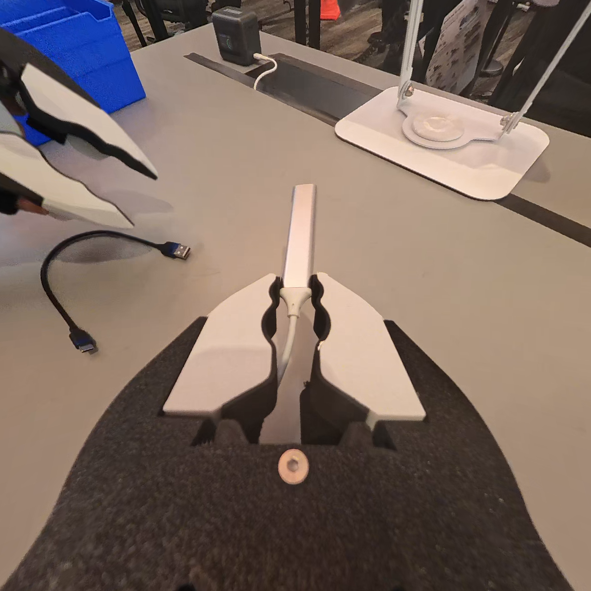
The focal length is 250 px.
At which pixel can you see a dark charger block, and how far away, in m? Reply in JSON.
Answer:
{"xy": [236, 40], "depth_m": 0.427}

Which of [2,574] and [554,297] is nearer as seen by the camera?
[2,574]

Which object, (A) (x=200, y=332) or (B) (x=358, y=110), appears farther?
(B) (x=358, y=110)

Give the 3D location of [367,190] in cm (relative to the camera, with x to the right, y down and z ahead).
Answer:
(8.1, -11.8, 28.1)

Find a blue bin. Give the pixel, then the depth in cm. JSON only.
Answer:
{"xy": [80, 54], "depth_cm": 32.9}

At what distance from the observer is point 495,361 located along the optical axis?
0.606 feet

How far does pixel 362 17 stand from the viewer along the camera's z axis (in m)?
2.659

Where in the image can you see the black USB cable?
(45,280)

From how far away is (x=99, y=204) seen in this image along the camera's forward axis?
189 mm

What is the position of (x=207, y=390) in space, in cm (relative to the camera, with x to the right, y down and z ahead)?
(-2.4, 2.6, 6.8)

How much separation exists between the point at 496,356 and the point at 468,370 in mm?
25

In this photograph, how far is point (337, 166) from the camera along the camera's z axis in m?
0.303

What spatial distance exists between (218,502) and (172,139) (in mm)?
431

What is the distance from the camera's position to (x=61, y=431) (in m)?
0.177

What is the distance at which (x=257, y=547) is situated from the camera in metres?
0.040

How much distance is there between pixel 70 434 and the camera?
0.176 meters

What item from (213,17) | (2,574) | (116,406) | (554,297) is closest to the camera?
(116,406)

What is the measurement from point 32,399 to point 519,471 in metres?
0.342

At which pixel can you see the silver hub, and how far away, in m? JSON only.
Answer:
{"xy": [302, 236], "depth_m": 0.145}

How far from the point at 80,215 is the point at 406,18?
2.648 meters

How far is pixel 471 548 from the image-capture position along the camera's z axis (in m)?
0.040
